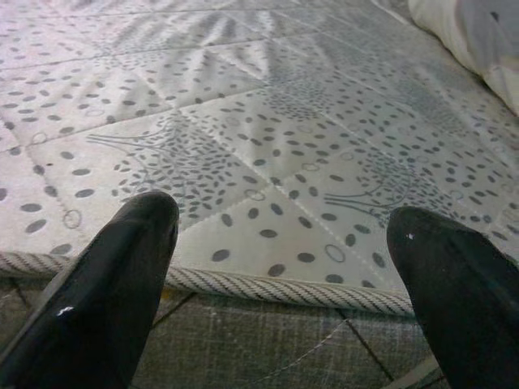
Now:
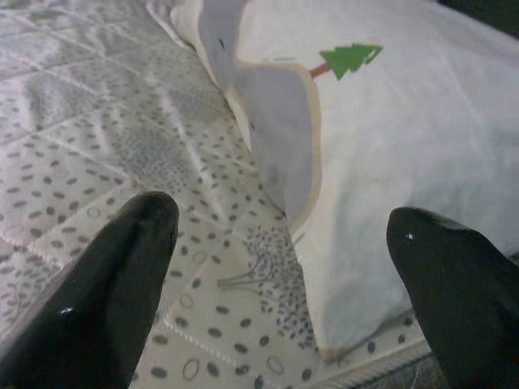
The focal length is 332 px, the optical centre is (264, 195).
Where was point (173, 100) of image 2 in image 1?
[427, 69]
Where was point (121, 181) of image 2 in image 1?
[411, 117]
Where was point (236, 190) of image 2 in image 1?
[515, 148]
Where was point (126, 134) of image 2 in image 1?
[399, 85]
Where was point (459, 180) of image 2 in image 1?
out of view
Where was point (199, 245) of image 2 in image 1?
[500, 180]
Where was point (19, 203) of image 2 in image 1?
[344, 112]
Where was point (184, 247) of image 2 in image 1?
[486, 177]
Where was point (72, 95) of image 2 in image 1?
[347, 51]
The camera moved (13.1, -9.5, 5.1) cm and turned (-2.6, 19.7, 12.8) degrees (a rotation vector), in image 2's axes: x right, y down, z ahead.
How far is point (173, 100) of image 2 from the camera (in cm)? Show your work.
Same point in image 1: (427, 69)
Lens distortion: small
With the camera's turn undone = (427, 69) rotated by (2.6, -19.7, -12.8) degrees = (274, 44)
Disparity in x = 274 - 173 = 101 px
Pixels from centre = 274 - 264 = 10 px
Depth = (focal length * move right - pixels from centre * move ahead) / disparity = (332 * 13.1 - 10 * 5.1) / 101 = (4349.2 - 51) / 101 = 4298.2 / 101 = 42.6 cm
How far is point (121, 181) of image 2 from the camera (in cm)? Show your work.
Same point in image 1: (411, 117)
Lens distortion: small
With the camera's turn undone = (411, 117) rotated by (2.6, -19.7, -12.8) degrees = (270, 91)
Disparity in x = 270 - 121 = 149 px
Pixels from centre = 270 - 264 = 6 px
Depth = (focal length * move right - pixels from centre * move ahead) / disparity = (332 * 13.1 - 6 * 5.1) / 149 = (4349.2 - 30.6) / 149 = 4318.6 / 149 = 29.0 cm
